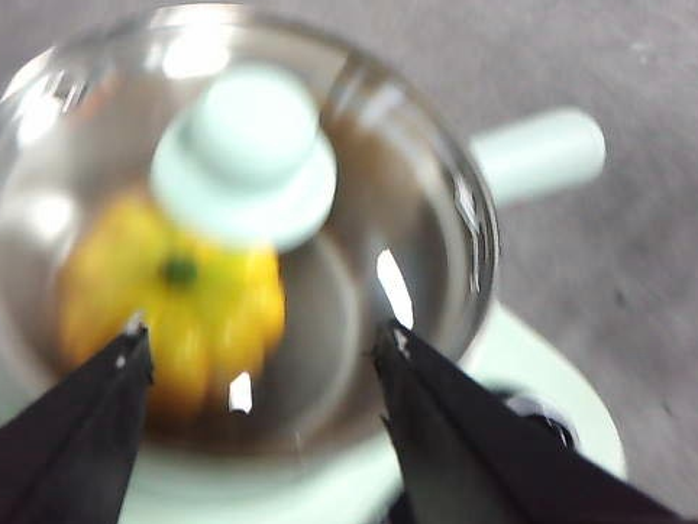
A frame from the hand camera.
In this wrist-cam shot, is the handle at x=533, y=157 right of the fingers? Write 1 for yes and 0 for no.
1

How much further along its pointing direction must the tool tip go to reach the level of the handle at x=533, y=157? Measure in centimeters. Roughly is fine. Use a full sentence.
The gripper's remaining advance to be level with the handle at x=533, y=157 is 14 cm.

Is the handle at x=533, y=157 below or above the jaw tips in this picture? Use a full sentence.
The handle at x=533, y=157 appears above the jaw tips in the picture.

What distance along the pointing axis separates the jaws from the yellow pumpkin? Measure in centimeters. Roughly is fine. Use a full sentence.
The fingertips would draw level with the yellow pumpkin after a forward move of 8 cm.

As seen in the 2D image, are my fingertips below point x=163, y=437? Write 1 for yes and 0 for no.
0.

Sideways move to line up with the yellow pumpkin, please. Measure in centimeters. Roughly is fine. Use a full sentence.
In the left-right direction, the yellow pumpkin is displaced from the claw by 2 cm to the left.

